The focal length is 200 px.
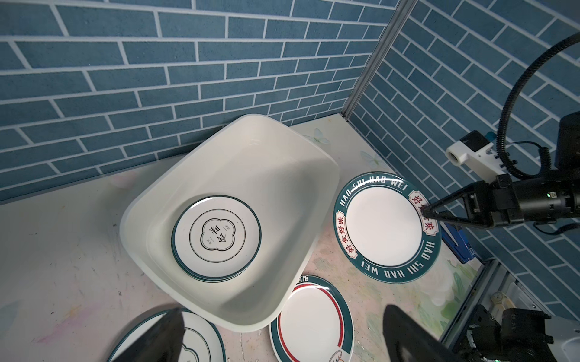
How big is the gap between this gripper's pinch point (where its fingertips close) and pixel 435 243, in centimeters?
35.3

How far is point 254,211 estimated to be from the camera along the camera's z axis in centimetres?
51.4

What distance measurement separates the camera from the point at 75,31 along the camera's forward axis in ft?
0.96

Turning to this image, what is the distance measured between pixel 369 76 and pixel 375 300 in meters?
0.74

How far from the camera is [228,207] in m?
0.48

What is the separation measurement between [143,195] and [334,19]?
0.60 meters

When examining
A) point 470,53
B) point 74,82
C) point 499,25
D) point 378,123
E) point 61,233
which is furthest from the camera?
point 378,123

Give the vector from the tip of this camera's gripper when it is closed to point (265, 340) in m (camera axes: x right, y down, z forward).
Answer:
(-0.031, 0.204, 0.297)

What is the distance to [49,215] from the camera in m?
0.40

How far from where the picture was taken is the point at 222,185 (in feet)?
1.72

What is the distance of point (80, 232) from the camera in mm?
402

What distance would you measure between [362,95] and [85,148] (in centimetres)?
90.6

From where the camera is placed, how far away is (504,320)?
433 millimetres

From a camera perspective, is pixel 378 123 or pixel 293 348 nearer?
pixel 293 348

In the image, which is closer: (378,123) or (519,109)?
(519,109)

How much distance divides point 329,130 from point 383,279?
60.2 cm

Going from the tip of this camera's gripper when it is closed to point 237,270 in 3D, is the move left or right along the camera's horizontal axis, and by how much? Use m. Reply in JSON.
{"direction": "left", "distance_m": 0.090}

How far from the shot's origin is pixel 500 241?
64.1cm

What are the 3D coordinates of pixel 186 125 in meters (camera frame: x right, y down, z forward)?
(-0.245, -0.172, 0.521)

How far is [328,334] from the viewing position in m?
0.42

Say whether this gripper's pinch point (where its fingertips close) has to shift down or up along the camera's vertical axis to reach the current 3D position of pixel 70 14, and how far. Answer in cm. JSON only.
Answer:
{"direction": "up", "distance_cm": 28.8}

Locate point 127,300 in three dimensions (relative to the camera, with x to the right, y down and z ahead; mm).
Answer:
(-280, 172, 366)

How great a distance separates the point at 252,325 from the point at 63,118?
0.47 metres

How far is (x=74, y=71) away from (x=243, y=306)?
47.2cm

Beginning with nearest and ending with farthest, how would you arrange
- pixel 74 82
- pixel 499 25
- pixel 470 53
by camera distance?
pixel 74 82, pixel 499 25, pixel 470 53

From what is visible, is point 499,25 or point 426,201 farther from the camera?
point 499,25

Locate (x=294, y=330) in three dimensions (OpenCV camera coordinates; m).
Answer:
(0.024, 0.250, 0.411)
